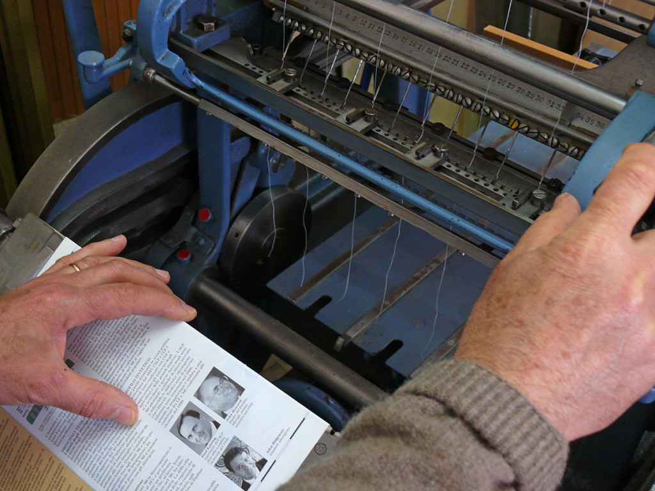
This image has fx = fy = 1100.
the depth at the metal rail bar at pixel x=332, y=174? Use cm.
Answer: 89.6 centimetres.
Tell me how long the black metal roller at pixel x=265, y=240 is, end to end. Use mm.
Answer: 116 millimetres.
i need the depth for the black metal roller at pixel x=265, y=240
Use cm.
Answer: 109.5 centimetres.
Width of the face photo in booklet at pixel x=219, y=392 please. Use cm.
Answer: 2.9 centimetres.
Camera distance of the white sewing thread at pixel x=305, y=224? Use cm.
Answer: 114.9 centimetres.
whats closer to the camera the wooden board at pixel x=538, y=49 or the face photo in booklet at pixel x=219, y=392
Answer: The face photo in booklet.
